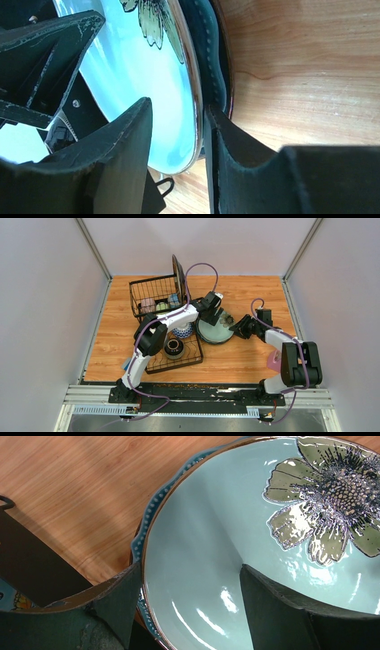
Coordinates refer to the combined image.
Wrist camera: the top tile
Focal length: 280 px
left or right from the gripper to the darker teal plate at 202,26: right
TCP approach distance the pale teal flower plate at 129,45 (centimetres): 7.3
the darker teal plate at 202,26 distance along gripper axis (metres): 0.022
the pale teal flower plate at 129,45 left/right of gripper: left
